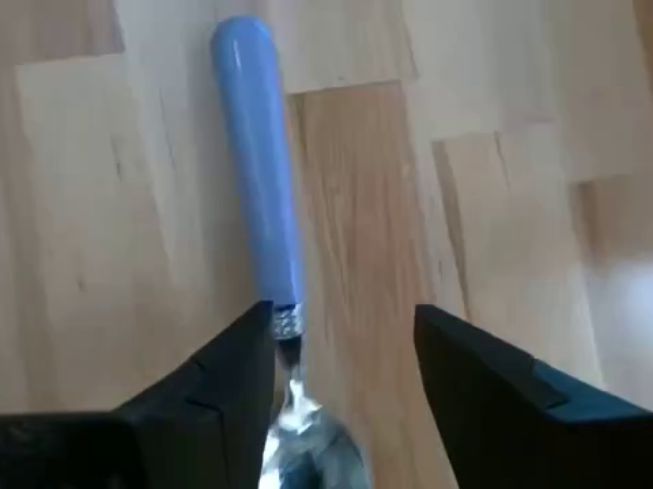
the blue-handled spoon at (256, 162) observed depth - 12.1 cm.
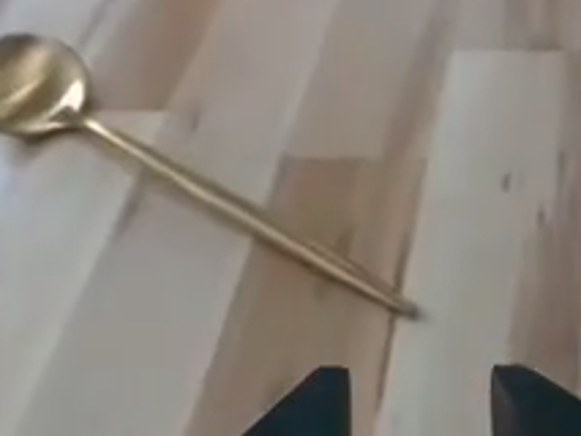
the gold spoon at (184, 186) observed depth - 26.4 cm.
